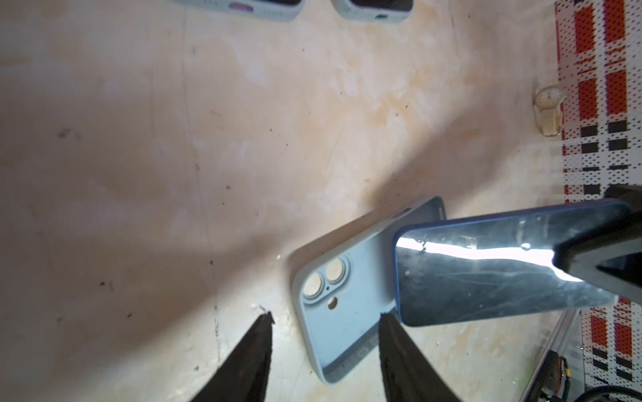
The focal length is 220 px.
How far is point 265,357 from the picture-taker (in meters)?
0.085

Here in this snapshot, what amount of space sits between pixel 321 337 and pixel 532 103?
42.1 cm

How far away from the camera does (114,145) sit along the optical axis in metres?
0.089

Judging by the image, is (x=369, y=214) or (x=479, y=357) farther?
(x=479, y=357)

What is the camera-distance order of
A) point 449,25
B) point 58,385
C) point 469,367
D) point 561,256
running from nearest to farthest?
point 58,385
point 561,256
point 449,25
point 469,367

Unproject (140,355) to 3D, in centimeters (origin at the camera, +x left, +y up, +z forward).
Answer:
(7.8, -6.2, 9.5)

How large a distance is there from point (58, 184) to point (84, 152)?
13 mm

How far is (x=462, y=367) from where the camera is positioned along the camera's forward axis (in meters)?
0.237

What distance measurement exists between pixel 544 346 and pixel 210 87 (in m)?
0.588

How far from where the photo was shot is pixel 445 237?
140 millimetres

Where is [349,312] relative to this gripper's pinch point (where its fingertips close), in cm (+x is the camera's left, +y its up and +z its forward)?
(-1.7, -2.1, 6.0)

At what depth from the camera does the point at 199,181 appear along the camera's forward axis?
0.346 ft

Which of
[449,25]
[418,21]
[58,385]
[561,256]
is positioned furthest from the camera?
[449,25]

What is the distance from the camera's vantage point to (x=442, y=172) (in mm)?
212

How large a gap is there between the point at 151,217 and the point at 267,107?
0.240 feet

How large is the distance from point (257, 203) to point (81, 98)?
0.076 m

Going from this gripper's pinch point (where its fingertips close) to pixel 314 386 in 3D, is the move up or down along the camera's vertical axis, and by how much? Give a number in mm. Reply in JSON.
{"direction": "down", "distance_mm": 59}

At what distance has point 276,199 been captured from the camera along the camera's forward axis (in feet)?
0.412

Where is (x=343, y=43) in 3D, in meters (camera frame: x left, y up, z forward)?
(-0.012, 0.095, 0.148)

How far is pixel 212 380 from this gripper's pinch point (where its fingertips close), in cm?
4.5

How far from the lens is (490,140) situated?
10.34 inches

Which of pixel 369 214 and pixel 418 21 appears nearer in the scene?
pixel 369 214

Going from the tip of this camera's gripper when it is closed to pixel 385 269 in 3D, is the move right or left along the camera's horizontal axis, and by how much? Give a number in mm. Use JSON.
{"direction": "right", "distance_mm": 46}

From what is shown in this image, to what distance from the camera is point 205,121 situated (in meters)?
0.106

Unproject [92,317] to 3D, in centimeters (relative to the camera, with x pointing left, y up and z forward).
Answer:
(9.0, -4.3, 8.7)

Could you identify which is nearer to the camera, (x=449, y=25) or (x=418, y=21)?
(x=418, y=21)

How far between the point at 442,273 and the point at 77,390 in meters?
0.182
